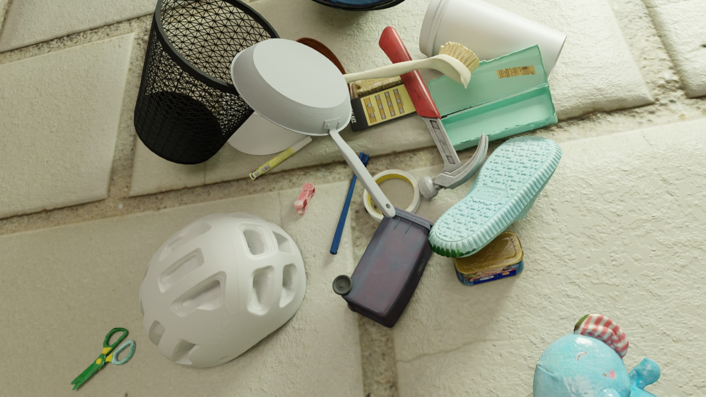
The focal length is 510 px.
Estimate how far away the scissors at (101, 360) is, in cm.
85.4
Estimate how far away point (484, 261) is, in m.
0.706
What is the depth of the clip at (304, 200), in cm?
87.4
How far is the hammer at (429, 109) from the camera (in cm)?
84.4
